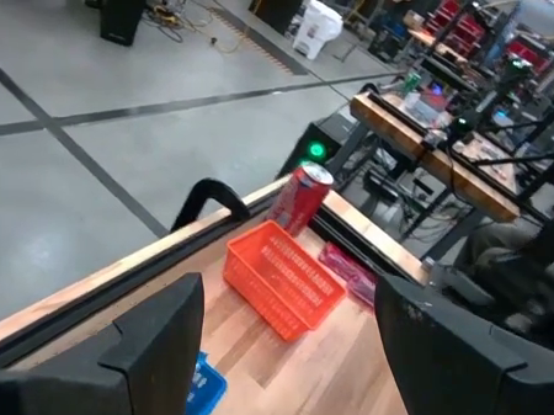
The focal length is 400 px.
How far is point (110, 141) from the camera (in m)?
2.118
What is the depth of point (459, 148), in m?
1.638
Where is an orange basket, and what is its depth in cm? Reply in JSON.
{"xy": [281, 278], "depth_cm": 58.8}
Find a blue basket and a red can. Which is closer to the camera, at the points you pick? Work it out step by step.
Blue basket: pixel (209, 386), depth ≈ 36.7 cm
Red can: pixel (305, 191), depth ≈ 61.2 cm
Compare the depths: 36.7 < 61.2
Closer: blue basket
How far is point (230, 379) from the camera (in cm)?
43.9
